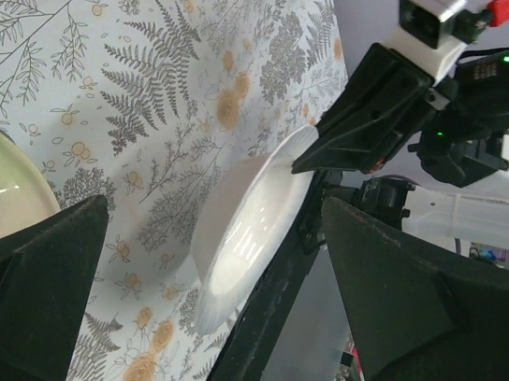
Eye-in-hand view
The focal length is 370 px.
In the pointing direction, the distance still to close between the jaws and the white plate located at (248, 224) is 8.3 cm.
